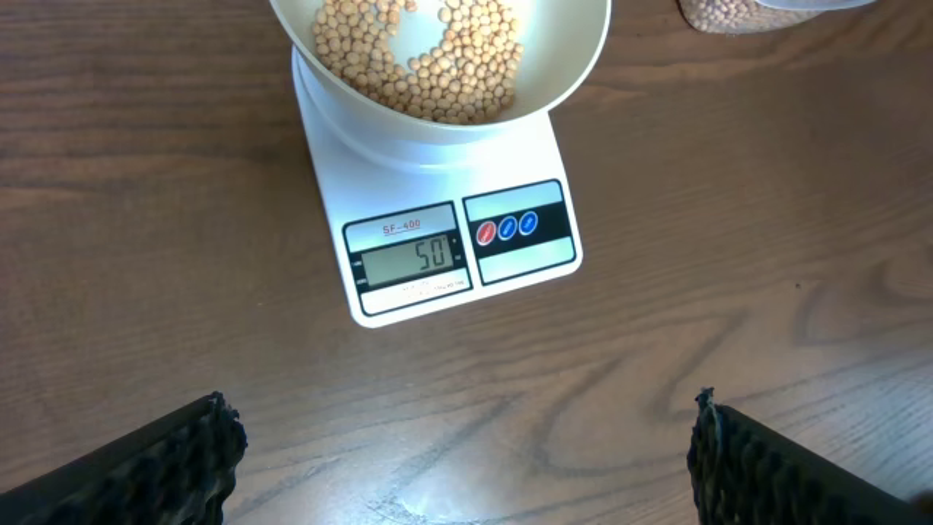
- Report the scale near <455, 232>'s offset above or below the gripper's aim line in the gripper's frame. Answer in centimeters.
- 3.7 cm down
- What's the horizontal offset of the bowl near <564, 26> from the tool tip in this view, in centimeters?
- 5.2 cm right
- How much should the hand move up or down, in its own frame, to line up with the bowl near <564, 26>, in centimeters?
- 7.5 cm up
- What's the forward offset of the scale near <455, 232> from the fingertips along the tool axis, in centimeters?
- 19.5 cm
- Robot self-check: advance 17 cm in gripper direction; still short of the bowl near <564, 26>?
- yes
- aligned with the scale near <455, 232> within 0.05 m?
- yes
